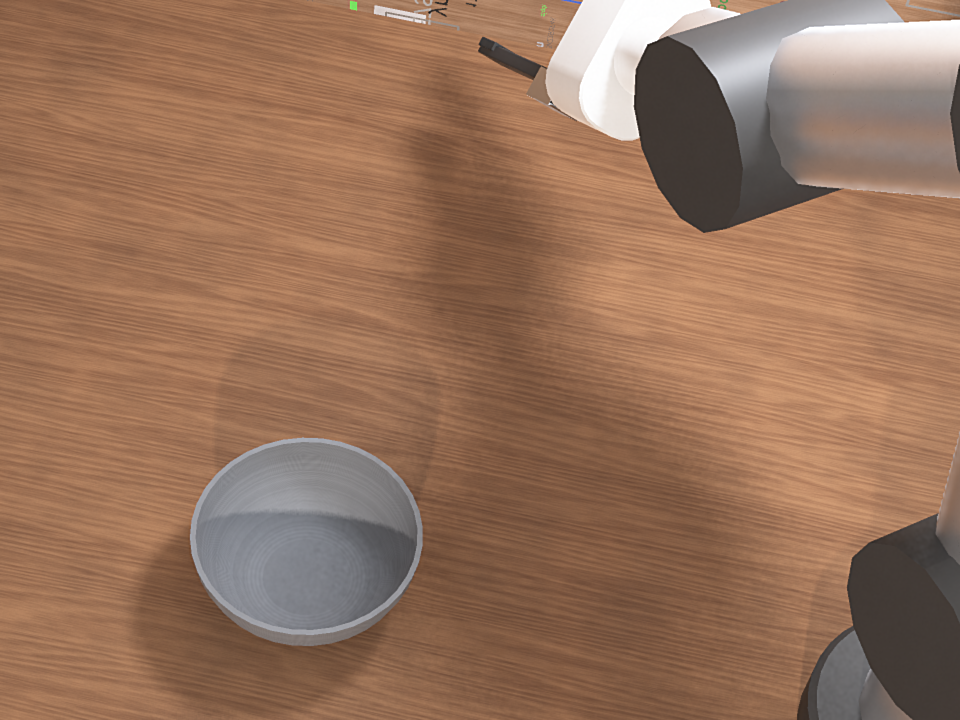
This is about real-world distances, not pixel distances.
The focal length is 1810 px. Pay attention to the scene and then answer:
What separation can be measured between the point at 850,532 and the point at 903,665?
217mm

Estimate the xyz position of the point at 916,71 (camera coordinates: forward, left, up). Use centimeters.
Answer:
(75.0, -18.1, 11.9)

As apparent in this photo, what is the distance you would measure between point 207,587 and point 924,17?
632mm

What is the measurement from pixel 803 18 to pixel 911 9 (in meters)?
0.399

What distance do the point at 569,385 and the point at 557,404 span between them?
0.68 inches

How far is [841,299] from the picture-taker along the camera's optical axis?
3.929ft

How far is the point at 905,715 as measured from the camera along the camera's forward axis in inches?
36.26

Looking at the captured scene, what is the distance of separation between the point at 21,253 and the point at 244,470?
0.816ft

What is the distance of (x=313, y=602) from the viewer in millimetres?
1021

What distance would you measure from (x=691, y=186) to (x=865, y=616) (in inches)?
8.98

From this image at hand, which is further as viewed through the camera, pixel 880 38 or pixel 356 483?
pixel 356 483

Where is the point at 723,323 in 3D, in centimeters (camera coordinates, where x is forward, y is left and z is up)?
(117.7, -15.8, 2.4)

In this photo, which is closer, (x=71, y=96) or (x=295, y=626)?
(x=295, y=626)

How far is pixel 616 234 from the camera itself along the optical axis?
121.6 cm

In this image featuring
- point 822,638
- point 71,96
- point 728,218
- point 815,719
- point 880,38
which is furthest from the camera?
point 71,96

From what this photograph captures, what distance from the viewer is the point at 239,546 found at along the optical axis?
103.1 centimetres

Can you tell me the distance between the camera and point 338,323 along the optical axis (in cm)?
115.0

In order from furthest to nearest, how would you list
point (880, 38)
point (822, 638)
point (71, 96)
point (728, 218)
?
point (71, 96)
point (822, 638)
point (728, 218)
point (880, 38)

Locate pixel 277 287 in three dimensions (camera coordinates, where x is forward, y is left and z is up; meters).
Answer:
(1.164, 0.130, 0.047)

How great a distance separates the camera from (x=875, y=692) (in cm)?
94.7

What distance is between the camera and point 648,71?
2.929 ft

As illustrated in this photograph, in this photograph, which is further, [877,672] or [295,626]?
[295,626]

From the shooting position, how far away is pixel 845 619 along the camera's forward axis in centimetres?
104.8
